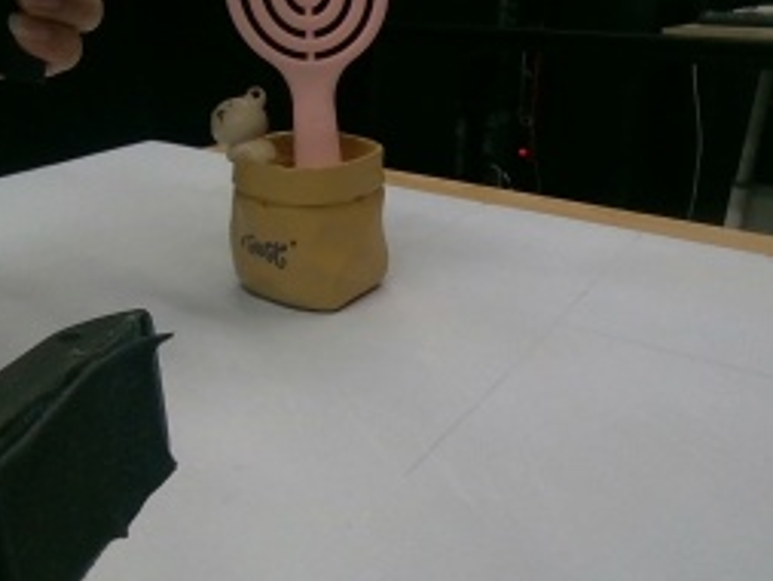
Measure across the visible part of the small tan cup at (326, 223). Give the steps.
Real size ≈ 7.7 cm
Opposite edges: (230, 223), (380, 223)
Size in the image = 380 - 230 = 150 px
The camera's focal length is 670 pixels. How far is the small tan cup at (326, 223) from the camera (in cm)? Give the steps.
Depth = focal length × real size / size in the image = 670 × 7.7 / 150 = 34.4 cm
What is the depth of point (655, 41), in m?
1.060
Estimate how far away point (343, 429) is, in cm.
25.5
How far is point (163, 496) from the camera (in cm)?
22.1
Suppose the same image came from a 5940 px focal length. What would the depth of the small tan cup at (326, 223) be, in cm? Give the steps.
Depth = focal length × real size / size in the image = 5940 × 7.7 / 150 = 304.9 cm
